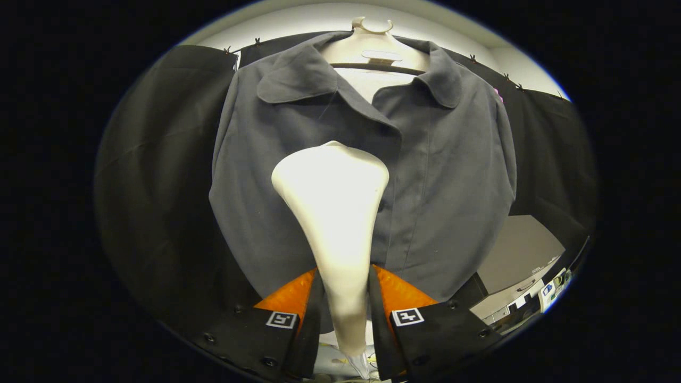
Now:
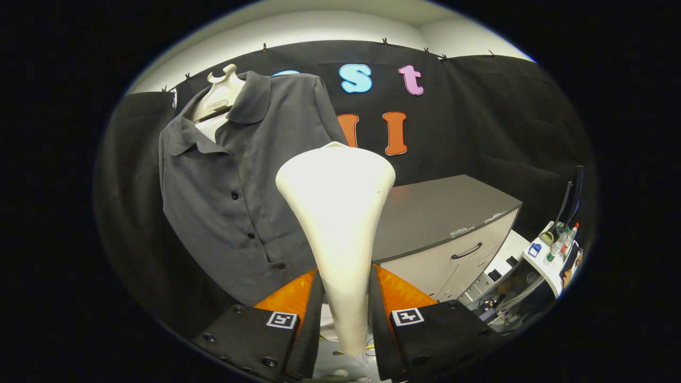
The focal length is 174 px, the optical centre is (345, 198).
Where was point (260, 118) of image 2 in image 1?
[453, 105]
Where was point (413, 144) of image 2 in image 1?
hidden
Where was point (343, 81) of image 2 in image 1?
hidden
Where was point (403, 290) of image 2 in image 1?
on the gripper
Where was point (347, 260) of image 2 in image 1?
moved
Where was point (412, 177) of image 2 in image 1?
hidden
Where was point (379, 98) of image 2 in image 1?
hidden
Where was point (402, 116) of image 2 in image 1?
hidden
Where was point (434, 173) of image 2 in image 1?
hidden
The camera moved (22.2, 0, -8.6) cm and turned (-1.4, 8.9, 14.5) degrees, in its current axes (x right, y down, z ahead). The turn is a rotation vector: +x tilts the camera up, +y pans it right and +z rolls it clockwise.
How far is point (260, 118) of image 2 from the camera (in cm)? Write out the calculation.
Same point in image 1: (453, 105)
Lens distortion: too large to triangulate
Depth ~ 25.0 cm
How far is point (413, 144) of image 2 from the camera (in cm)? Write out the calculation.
Same point in image 1: hidden, so can't triangulate
Depth ~ 107.7 cm
